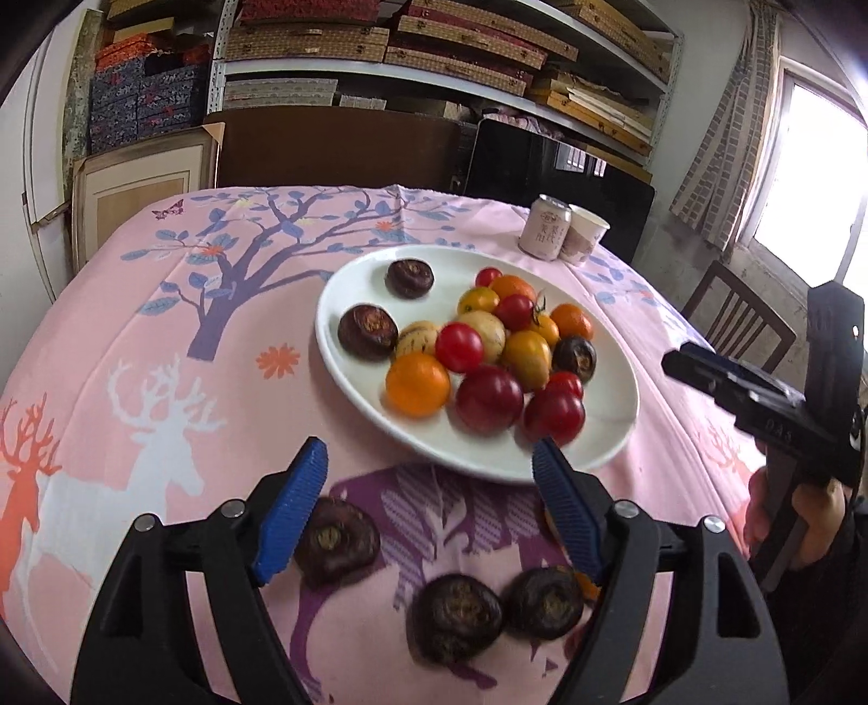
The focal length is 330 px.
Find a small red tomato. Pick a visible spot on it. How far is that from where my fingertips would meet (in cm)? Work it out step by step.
Where the fingertips would meet: at (428, 444), depth ≈ 13.1 cm
Small red tomato: at (459, 348), depth ≈ 19.0 cm
Ahead = object depth - fingertip depth = 19.0 - 13.1 = 5.9 cm
Right of the fingertips ≈ 1.8 cm
Down from the fingertips ≈ -4.0 cm
Total distance = √(ahead² + right² + down²) = √(5.9² + 1.8² + (-4.0)²) = 7.4 cm
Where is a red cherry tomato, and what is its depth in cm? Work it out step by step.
Location: (489, 397)
Edge pixels: (465, 424), (513, 376)
Size in pixels = √((513 - 465)² + (424 - 376)²) = 68 px
Physical size ≈ 3.9 cm
Distance from the camera = focal length × physical size / size in pixels = 330 × 3.9 / 68 = 18.9 cm
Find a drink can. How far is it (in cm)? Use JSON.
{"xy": [543, 234], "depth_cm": 44.7}
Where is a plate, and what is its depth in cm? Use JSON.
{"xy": [359, 287], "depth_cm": 26.4}
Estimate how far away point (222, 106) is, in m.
0.716
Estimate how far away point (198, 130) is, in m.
0.684
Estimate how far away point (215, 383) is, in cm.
18.9
